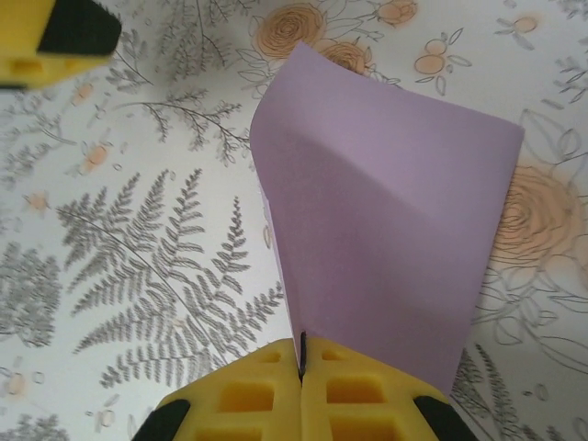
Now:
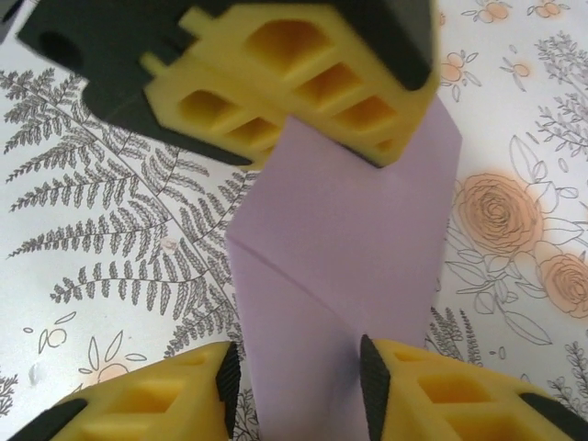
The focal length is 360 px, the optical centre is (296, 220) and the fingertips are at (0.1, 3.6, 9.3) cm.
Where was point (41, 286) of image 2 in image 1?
[94, 375]
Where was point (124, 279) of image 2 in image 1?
[148, 361]
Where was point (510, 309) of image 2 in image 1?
[546, 333]
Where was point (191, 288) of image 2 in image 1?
[199, 361]
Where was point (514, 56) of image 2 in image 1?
[512, 11]
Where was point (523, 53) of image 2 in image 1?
[524, 4]
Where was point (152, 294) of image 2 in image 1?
[170, 371]
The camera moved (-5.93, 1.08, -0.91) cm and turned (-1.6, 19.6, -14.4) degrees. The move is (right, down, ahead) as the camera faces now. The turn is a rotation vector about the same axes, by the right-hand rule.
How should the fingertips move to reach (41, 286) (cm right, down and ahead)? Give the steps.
Same point in image 1: (94, 375)
Lens distortion: small
Without the rotation = (94, 375) rotated by (1.6, -19.6, 14.4) degrees = (-160, 323)
Parallax in x = -160 − 41 = -201 px
Pixels from centre = -160 − 296 = -456 px
Depth = (focal length × move right − pixels from centre × move ahead) / parallax = (360 × (-5.93) − (-456) × (-0.91)) / (-201) = (-2134.8 − 414.96) / (-201) = -2549.76 / (-201) = 12.7 cm
Right of the camera ≈ -9.2 cm
Down from the camera ≈ 2.3 cm
Offset = (right, down, depth) − fingertips = (-9.2, 2.3, 12.7) − (0.1, 3.6, 9.3) = (-9.3, -1.3, 3.4) cm
Would closing now pinch that exact spot? no
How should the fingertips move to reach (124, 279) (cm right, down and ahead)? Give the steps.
Same point in image 1: (148, 361)
Lens distortion: small
Without the rotation = (148, 361) rotated by (1.6, -19.6, 14.4) degrees = (-65, 315)
Parallax in x = -65 − 124 = -189 px
Pixels from centre = -65 − 296 = -361 px
Depth = (focal length × move right − pixels from centre × move ahead) / parallax = (360 × (-5.93) − (-361) × (-0.91)) / (-189) = (-2134.8 − 328.51) / (-189) = -2463.31 / (-189) = 13.0 cm
Right of the camera = (x − centre x) × depth / focal length = (124 − 296) × 13.0 / 360 = -6.2 cm
Down from the camera = (y − centre y) × depth / focal length = (279 − 220) × 13.0 / 360 = 2.1 cm
Offset = (right, down, depth) − fingertips = (-6.2, 2.1, 13.0) − (0.1, 3.6, 9.3) = (-6.3, -1.5, 3.7) cm
Would closing now pinch that exact spot? no
